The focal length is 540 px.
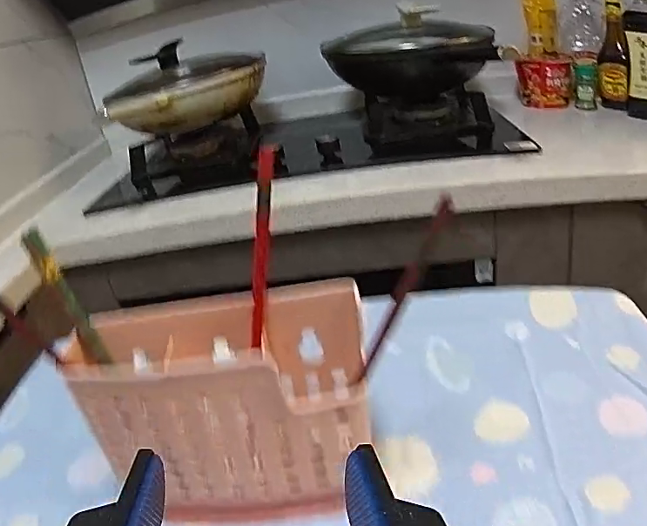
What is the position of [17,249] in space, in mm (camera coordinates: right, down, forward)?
(-504, -34, 798)

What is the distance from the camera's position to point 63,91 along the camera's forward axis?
111.7 cm

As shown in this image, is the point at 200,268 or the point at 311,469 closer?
the point at 311,469

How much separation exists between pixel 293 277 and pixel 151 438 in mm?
498

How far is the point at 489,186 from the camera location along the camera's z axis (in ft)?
2.327

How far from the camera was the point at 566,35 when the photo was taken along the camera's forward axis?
110.2cm

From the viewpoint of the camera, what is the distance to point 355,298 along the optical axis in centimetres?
33.0

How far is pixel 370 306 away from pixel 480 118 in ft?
1.731

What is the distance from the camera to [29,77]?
981 mm

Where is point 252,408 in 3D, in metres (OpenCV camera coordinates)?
(-0.040, 0.084, 0.301)

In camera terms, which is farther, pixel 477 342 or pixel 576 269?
pixel 576 269

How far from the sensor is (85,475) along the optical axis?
1.319ft

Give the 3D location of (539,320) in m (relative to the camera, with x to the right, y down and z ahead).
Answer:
(0.216, 0.051, 0.505)

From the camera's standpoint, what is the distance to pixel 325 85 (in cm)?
123.3

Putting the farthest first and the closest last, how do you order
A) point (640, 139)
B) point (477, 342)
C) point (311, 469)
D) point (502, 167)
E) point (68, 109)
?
point (68, 109) > point (640, 139) > point (502, 167) > point (477, 342) > point (311, 469)

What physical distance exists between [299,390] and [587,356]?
0.920ft

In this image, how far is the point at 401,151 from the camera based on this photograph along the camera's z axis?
2.828 ft

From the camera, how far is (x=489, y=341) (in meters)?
0.492

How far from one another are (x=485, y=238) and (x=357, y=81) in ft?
1.240

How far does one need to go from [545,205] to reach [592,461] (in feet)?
1.487

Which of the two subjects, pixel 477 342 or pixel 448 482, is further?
pixel 477 342

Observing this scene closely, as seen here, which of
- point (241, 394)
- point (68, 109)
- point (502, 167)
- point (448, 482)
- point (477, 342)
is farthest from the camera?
point (68, 109)

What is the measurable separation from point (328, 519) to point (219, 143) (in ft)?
2.646
